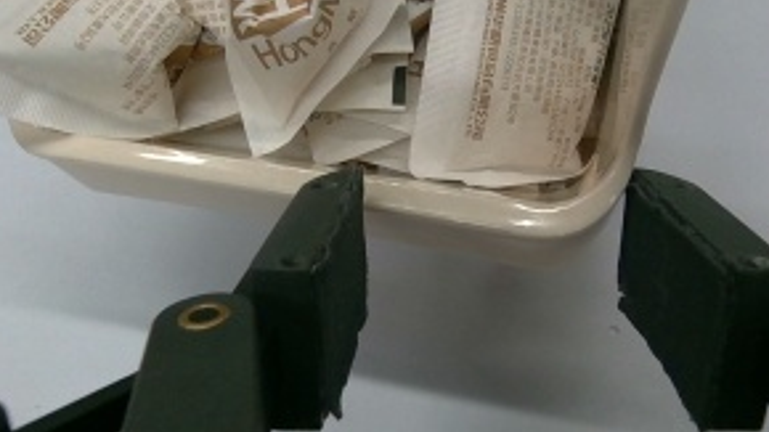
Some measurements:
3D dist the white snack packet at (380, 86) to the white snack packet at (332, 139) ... 16 mm
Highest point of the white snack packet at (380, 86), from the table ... 55 mm
